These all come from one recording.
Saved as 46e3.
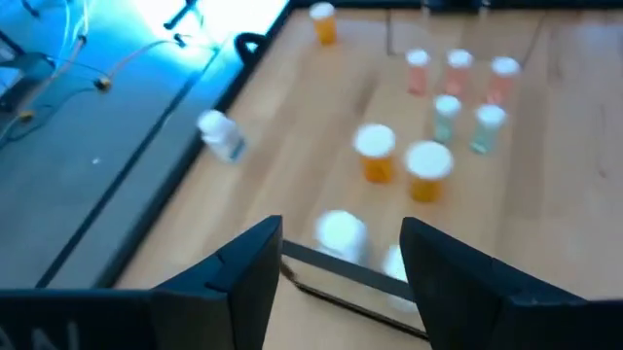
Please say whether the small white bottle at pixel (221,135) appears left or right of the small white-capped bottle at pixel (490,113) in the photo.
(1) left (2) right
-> (1) left
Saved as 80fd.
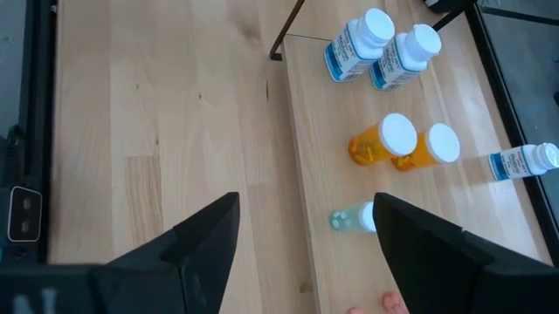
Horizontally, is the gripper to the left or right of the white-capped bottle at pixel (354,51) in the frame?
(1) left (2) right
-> (1) left
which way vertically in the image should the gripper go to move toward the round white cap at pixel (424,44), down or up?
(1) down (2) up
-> (2) up
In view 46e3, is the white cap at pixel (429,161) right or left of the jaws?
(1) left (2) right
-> (2) right
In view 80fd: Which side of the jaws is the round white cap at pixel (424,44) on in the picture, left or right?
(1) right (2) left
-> (1) right
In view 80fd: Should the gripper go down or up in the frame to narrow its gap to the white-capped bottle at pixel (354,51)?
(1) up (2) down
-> (1) up
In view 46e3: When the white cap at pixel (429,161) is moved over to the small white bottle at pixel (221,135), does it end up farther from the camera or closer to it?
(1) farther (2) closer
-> (1) farther
